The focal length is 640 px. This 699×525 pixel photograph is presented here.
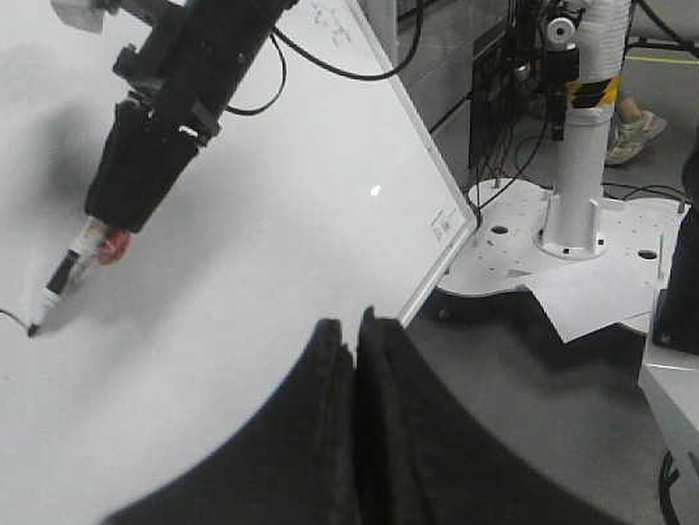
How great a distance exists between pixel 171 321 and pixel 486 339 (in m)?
1.572

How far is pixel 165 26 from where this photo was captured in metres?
0.382

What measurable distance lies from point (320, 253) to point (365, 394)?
530 millimetres

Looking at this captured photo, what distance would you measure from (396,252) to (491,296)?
1.361 meters

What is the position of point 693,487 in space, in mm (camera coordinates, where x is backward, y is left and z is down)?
(-519, -273, 178)

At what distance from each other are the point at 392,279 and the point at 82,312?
36.4 cm

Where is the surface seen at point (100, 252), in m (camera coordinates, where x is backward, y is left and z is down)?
(-0.417, 0.160, -0.007)

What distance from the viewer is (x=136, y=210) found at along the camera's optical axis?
0.409 metres

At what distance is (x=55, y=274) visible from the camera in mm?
411

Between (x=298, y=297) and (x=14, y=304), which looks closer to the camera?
(x=14, y=304)

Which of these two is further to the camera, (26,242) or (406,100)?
(406,100)

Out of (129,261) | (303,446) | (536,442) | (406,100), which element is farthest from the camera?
(536,442)

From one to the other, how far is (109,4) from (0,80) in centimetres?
11.1

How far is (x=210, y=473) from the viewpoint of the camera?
0.234ft

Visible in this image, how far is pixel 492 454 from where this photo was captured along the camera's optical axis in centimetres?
7.7

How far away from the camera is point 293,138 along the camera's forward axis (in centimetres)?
63.6

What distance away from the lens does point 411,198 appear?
79.6cm

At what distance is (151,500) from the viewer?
65mm

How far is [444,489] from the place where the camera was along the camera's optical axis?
6.8 centimetres

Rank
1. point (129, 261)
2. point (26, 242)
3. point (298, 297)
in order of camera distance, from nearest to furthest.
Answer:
point (26, 242) → point (129, 261) → point (298, 297)

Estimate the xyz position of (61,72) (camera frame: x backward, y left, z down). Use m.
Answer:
(-0.465, 0.210, -0.139)

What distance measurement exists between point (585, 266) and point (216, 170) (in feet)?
5.785
